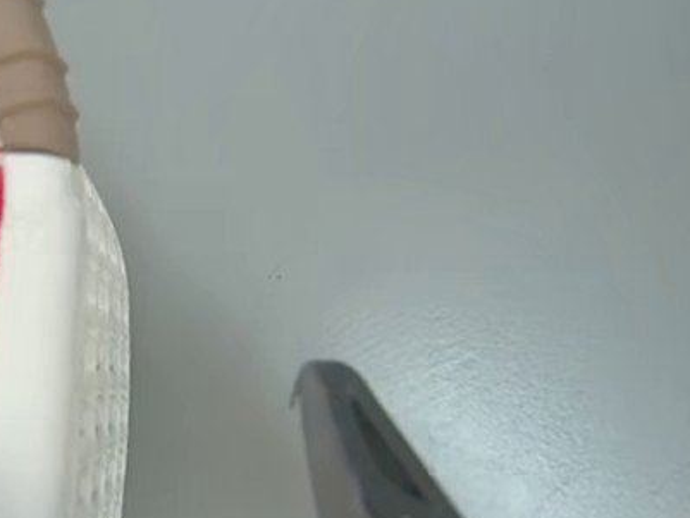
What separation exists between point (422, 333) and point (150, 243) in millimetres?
85

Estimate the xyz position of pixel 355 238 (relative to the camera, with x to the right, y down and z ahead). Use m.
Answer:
(0.002, -0.006, 0.266)

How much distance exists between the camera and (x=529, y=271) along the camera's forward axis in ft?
0.90

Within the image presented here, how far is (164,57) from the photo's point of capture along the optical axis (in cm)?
25.4

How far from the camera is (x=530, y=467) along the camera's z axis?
0.27 m

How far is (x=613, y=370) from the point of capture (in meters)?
0.27

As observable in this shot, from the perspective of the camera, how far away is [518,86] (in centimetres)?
27.3

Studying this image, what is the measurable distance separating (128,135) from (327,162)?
6.1cm

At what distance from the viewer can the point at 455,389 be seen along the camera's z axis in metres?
0.27

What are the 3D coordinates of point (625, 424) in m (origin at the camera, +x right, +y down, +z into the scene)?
(0.077, 0.048, 0.268)

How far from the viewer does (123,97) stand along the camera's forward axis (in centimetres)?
24.9

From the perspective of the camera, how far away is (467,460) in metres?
0.26

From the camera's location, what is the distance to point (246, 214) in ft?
0.85

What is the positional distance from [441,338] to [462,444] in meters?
0.03

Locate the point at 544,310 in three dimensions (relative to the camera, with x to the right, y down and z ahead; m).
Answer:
(0.056, 0.016, 0.272)

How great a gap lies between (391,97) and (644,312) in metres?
0.09
